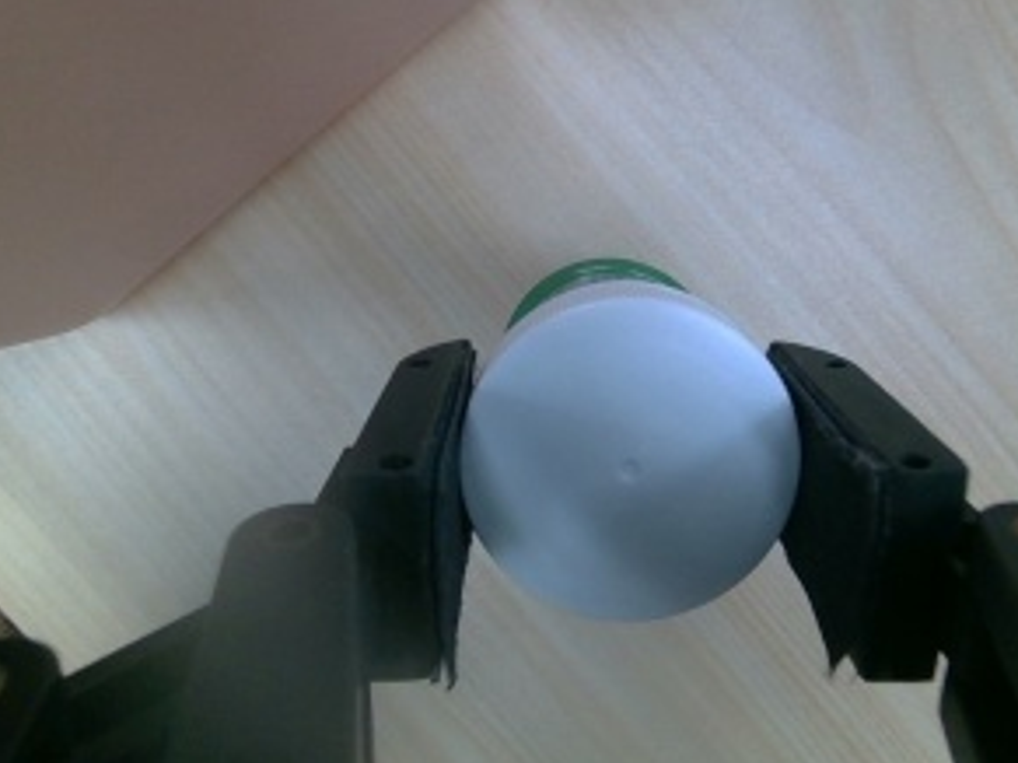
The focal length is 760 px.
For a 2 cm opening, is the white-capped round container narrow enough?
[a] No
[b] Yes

[a]

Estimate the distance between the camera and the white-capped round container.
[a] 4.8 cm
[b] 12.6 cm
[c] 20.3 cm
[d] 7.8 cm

[d]

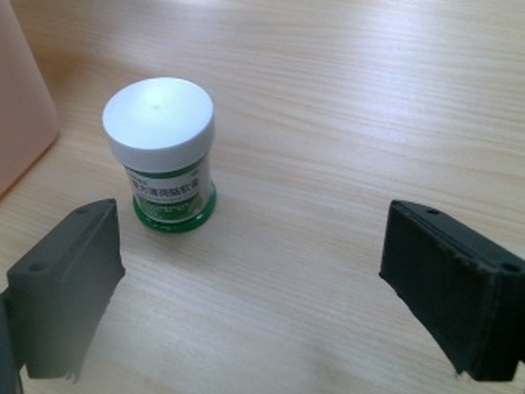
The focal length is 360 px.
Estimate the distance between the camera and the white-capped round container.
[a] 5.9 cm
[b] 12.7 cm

[b]

